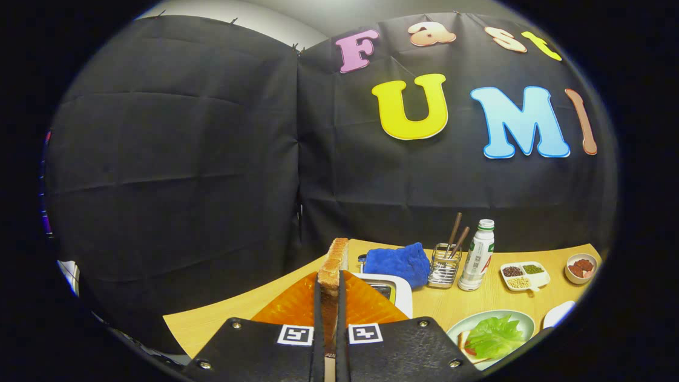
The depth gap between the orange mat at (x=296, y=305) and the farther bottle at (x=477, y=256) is twenty-five centimetres.
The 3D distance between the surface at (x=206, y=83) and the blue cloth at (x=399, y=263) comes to ninety-six centimetres.
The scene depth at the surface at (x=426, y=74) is sixty centimetres.
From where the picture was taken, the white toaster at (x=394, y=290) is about twenty centimetres away.
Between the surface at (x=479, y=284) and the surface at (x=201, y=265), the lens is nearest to the surface at (x=479, y=284).
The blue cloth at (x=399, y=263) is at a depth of forty-four centimetres.
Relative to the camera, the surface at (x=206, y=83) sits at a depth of fifty-three centimetres.
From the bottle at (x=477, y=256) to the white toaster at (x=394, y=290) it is twenty-eight centimetres.
